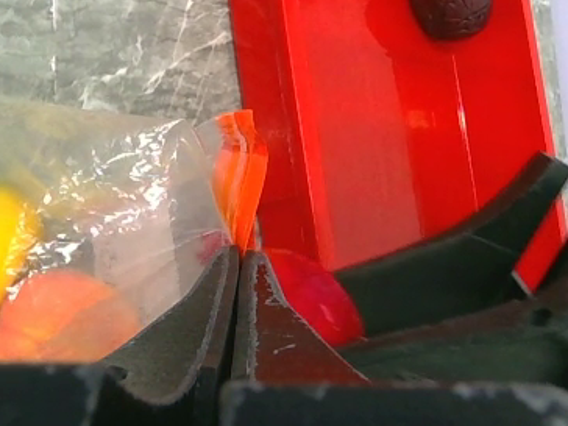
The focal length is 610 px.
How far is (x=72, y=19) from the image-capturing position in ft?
1.137

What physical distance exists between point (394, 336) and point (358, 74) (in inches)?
13.14

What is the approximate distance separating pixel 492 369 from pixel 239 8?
0.992ft

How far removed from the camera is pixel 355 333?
0.207 meters

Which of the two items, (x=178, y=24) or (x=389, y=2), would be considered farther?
(x=389, y=2)

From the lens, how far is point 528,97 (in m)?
0.533

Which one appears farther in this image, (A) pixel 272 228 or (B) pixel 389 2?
(B) pixel 389 2

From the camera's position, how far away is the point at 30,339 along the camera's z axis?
24.5 centimetres

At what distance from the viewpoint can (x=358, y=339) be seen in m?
0.206

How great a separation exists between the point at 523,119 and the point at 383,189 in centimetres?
15.1

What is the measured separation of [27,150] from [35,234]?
6.5 centimetres

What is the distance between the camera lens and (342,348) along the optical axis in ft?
0.646

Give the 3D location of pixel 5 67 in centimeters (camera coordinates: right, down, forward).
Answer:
(-15.0, -7.8, 32.0)

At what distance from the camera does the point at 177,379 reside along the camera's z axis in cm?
7.4

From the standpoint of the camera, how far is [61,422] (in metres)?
0.033

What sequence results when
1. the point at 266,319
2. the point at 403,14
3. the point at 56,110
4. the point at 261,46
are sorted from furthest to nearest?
the point at 403,14 > the point at 261,46 > the point at 56,110 > the point at 266,319

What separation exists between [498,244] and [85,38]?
256mm

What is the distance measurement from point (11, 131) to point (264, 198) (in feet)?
0.527

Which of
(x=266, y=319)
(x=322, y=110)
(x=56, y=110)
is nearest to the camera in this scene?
(x=266, y=319)

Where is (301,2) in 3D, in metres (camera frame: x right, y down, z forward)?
(0.013, -0.160, 0.460)

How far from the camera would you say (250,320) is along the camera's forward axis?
0.098 m

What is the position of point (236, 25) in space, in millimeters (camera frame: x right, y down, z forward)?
(-33, -128, 414)

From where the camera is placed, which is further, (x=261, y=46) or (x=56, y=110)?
(x=261, y=46)
